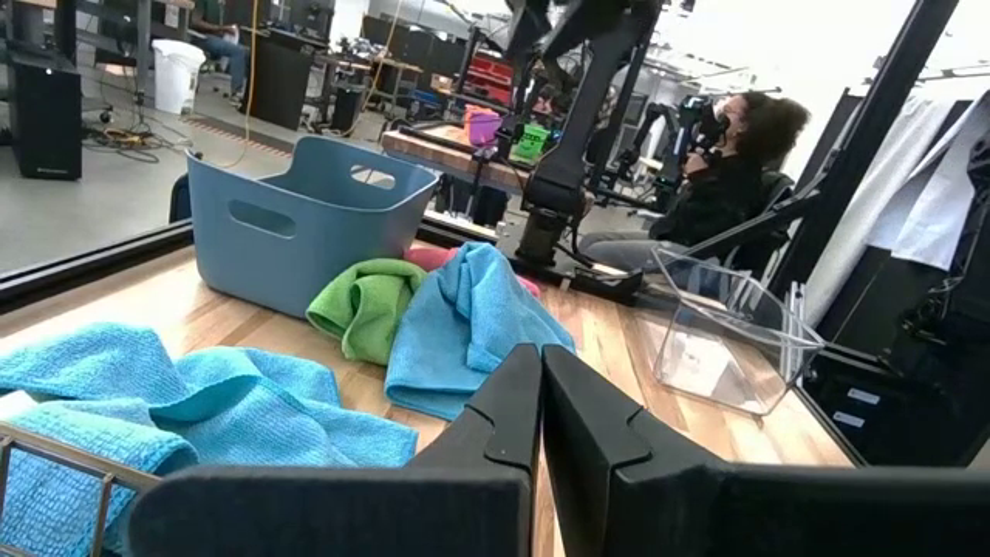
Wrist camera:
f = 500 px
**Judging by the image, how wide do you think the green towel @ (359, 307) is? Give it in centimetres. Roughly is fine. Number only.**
7

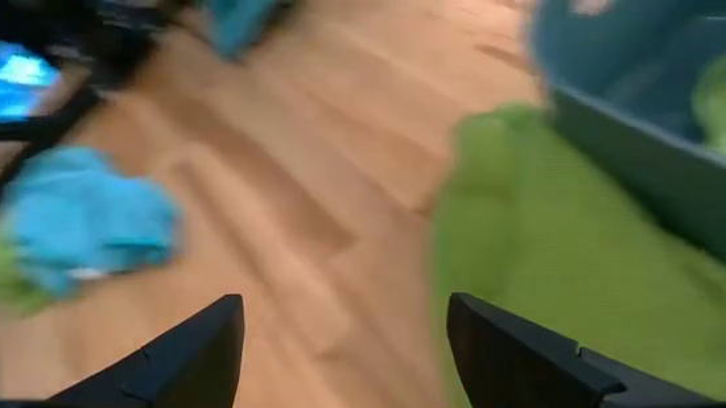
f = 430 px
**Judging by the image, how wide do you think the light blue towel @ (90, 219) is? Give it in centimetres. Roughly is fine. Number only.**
18

